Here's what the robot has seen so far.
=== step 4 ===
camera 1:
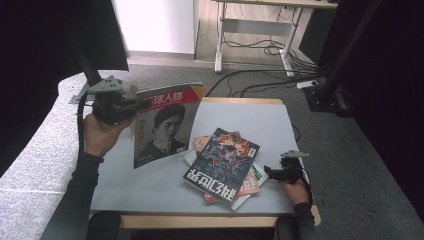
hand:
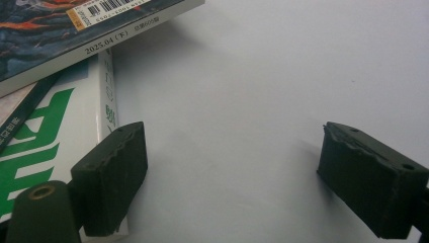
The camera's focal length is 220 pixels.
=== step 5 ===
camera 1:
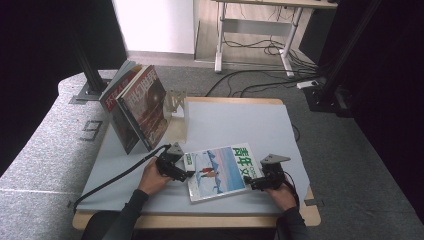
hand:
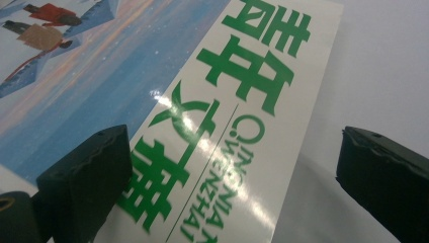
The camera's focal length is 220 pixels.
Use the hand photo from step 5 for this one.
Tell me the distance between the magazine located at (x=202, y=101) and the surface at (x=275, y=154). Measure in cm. About 4.4 centimeters.
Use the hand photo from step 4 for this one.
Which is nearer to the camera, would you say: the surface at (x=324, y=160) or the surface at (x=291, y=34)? The surface at (x=324, y=160).
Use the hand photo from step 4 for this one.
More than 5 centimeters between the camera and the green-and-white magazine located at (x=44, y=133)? Yes.
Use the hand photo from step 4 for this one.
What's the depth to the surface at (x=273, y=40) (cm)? About 14.1 centimeters.
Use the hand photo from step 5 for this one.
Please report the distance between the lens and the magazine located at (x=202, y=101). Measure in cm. About 11.2 centimeters.
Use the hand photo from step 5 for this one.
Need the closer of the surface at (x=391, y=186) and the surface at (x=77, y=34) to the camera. The surface at (x=391, y=186).
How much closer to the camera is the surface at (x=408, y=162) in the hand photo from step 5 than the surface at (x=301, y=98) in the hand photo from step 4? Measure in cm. 5.8 centimeters.
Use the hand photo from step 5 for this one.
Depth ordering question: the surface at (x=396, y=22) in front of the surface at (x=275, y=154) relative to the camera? No.
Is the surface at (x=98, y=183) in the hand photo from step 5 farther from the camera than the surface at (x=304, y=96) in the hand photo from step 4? No.
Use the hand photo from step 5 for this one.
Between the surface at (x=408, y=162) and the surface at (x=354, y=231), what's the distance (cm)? About 5.1 centimeters.
